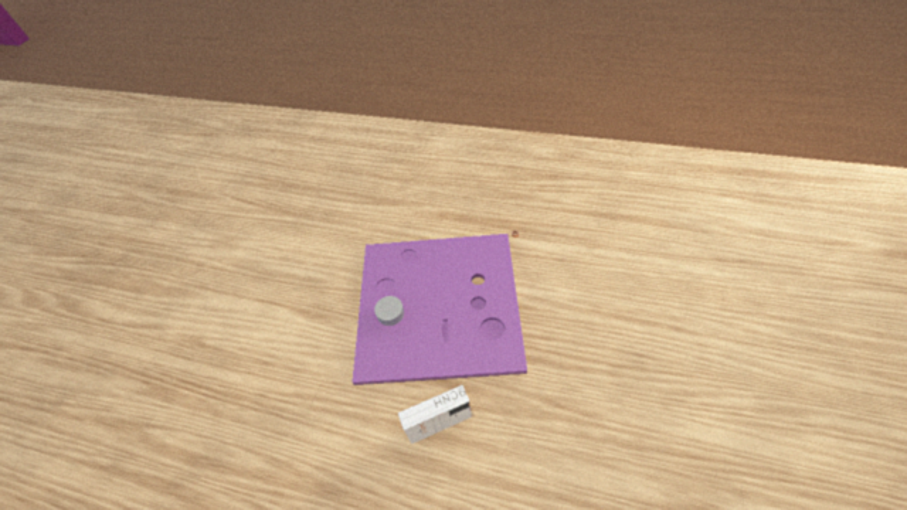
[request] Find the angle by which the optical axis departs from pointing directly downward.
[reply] 37°
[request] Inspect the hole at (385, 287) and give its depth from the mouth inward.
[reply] 3 millimetres
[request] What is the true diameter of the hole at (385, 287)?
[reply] 29 millimetres
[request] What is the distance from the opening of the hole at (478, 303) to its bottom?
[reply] 6 millimetres
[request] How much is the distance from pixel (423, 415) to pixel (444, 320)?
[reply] 145 millimetres
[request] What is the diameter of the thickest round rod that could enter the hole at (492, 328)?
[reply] 32 millimetres
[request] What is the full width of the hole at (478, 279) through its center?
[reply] 19 millimetres
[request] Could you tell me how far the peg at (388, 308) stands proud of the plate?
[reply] 15 millimetres
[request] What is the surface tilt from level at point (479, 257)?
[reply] 0°
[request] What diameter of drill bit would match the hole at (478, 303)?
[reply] 21 millimetres
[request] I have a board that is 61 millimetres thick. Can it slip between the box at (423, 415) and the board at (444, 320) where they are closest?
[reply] no
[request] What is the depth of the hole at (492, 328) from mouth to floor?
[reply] 7 millimetres
